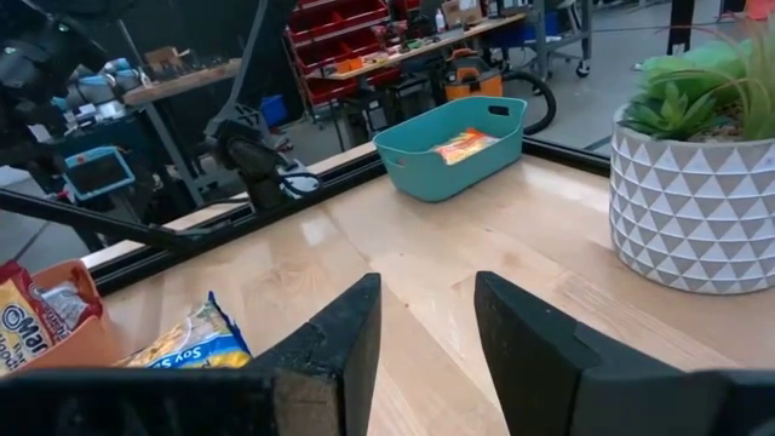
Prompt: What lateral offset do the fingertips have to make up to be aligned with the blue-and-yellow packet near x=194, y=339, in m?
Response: 0.173 m left

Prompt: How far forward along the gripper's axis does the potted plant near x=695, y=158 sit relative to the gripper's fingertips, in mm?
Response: 148 mm

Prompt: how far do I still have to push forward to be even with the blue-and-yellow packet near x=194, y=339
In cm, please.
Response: 17.2 cm

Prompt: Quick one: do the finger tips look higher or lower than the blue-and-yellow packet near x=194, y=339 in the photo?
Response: higher

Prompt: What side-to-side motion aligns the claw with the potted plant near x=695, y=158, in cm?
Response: 18.3 cm right

